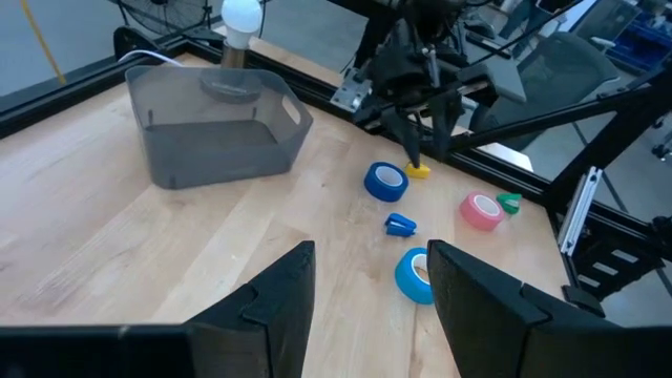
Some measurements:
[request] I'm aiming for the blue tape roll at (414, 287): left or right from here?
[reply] right
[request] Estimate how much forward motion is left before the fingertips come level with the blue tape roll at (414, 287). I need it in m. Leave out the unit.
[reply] 0.221
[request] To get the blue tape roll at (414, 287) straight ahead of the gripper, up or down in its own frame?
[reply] down
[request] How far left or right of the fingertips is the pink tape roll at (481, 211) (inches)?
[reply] right: 7.9
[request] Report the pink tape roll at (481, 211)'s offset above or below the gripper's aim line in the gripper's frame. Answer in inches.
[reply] down: 5.6
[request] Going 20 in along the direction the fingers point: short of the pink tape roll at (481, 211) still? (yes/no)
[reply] No
